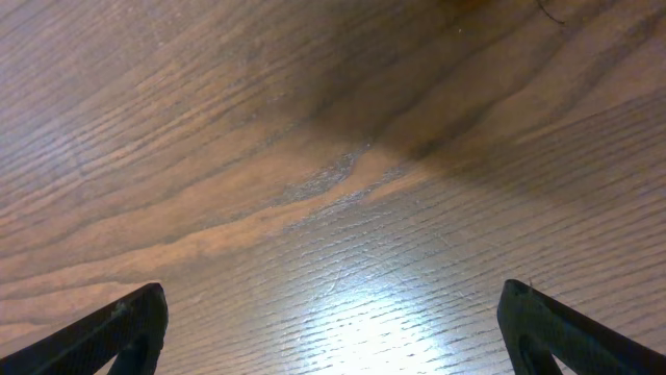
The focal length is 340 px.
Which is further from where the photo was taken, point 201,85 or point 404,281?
point 201,85

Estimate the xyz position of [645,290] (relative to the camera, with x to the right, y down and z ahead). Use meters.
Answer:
(0.138, 0.046, 0.147)

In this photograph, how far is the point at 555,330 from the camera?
0.229 feet

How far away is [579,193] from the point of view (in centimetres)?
15.2

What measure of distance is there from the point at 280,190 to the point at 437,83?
99 millimetres

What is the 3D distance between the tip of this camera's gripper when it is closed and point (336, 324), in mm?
98

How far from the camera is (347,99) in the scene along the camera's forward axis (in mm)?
177

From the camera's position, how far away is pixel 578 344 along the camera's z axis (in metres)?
0.06

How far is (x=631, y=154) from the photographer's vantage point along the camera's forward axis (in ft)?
0.48

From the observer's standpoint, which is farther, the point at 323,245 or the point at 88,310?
the point at 88,310

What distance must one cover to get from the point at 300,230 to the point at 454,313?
90 millimetres

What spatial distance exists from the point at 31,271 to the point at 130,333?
231mm

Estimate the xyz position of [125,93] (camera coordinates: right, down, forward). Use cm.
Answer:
(-13.0, -5.9, 21.3)

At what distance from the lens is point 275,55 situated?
0.19 meters

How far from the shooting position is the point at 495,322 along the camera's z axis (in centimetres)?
16.3

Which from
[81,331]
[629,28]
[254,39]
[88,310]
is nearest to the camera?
[81,331]

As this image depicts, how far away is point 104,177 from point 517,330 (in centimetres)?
24.1

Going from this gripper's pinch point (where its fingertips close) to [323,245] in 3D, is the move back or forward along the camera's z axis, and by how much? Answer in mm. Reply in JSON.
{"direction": "forward", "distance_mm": 89}

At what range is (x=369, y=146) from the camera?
6.90 inches

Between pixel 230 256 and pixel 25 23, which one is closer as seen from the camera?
pixel 230 256

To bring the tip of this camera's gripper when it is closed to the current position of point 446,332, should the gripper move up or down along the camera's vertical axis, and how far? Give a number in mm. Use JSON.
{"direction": "down", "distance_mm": 39}

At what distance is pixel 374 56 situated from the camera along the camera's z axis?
6.81 inches

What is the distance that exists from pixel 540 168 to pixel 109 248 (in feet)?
0.84

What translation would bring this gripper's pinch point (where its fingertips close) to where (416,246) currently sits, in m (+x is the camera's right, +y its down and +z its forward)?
(0.044, -0.004, 0.076)

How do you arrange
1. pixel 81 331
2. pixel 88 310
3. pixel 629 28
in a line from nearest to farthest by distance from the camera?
pixel 81 331
pixel 629 28
pixel 88 310

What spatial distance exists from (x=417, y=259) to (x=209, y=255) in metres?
0.12

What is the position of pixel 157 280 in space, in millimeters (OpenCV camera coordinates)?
(-109, 60, 213)
